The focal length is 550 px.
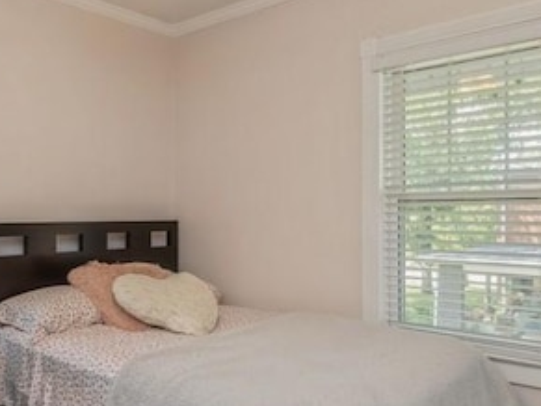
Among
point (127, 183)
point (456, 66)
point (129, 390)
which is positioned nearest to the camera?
point (129, 390)

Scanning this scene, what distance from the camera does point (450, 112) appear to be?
2.94 metres

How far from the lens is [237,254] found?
3.59m

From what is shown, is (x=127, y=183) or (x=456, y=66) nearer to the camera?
(x=456, y=66)

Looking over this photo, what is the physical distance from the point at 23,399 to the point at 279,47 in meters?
2.44

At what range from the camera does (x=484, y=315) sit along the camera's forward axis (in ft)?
9.30

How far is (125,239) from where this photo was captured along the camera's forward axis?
346 cm

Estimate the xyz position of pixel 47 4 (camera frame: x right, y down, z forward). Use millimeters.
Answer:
(-1298, -1156, 3079)

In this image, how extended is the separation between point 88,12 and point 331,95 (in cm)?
156

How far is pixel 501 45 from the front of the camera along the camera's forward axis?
278cm

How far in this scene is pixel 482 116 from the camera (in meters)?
2.86

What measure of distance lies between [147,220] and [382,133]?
157 cm

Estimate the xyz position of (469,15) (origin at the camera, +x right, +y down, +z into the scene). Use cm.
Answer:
(87, -85, 286)

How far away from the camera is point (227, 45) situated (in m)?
3.69

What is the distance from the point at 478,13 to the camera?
2.83 meters

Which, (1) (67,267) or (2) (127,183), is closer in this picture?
(1) (67,267)

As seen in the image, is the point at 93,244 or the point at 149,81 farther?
the point at 149,81

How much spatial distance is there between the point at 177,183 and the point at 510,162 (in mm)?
2044

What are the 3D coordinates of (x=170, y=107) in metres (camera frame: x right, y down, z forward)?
(-0.73, -0.68, 3.94)

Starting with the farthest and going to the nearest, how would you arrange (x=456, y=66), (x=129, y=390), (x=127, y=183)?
(x=127, y=183) > (x=456, y=66) > (x=129, y=390)

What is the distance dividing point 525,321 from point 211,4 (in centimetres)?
245

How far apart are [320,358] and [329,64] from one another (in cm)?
176

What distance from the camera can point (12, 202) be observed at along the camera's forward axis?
286cm
